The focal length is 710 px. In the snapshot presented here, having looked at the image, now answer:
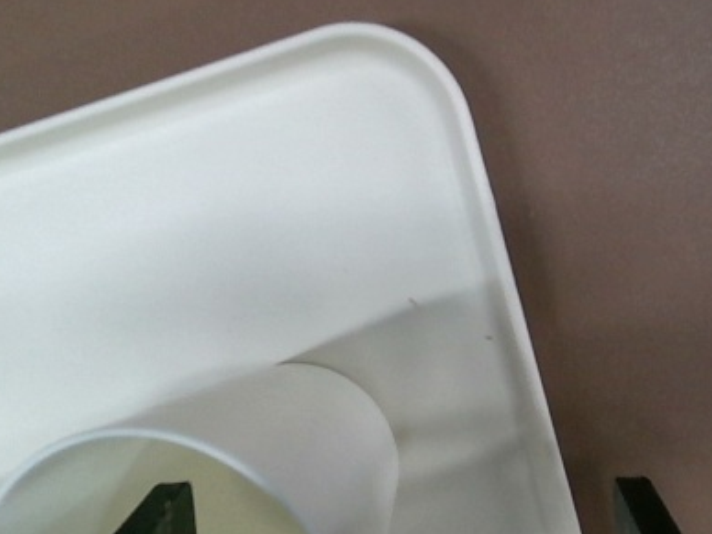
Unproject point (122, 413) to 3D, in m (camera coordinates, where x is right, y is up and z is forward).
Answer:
(-0.072, -0.046, 0.235)

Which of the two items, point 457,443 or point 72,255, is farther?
point 72,255

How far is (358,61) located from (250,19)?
0.123 feet

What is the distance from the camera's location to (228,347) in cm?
22.2

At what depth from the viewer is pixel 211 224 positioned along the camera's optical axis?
21.8 cm

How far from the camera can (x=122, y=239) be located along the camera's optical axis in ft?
0.75

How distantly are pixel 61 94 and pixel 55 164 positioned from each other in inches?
0.85

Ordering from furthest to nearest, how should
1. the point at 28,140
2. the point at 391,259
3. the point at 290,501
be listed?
the point at 28,140, the point at 391,259, the point at 290,501

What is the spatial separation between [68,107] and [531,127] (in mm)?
142

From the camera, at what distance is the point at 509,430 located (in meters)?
0.20

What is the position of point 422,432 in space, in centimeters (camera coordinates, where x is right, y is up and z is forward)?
(2.0, -4.8, 20.8)

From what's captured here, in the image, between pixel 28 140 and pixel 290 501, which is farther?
pixel 28 140

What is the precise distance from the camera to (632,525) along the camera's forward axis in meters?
0.13

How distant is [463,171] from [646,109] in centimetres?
5.2

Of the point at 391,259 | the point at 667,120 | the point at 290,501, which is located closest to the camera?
the point at 290,501

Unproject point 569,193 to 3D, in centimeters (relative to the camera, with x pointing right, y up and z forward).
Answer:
(5.9, 2.0, 19.0)

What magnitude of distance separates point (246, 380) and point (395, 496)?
0.06m

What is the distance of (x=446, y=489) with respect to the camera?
20.8cm

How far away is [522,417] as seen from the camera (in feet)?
0.65

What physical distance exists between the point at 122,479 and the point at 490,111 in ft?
0.44

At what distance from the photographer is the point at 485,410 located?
201 mm

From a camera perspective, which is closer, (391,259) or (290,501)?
(290,501)

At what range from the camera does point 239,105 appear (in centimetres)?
21.0
